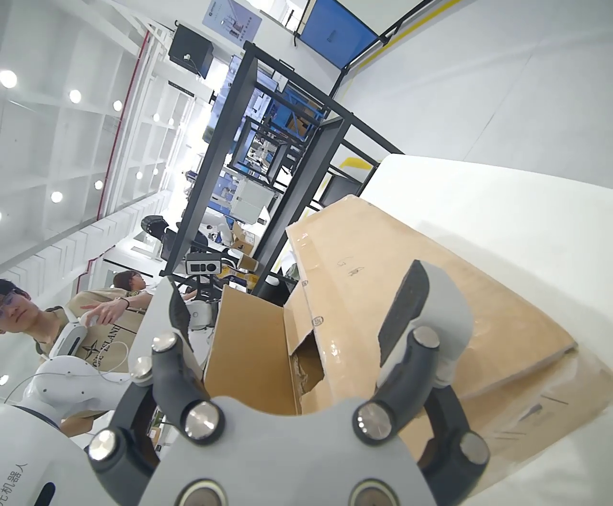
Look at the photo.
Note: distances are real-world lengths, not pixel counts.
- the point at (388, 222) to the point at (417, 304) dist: 19.8 centimetres
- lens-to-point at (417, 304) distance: 7.4 centimetres
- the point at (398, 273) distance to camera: 18.0 centimetres
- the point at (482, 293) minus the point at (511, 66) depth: -90.0 centimetres
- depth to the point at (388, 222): 25.7 centimetres
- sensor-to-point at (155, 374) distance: 6.6 centimetres
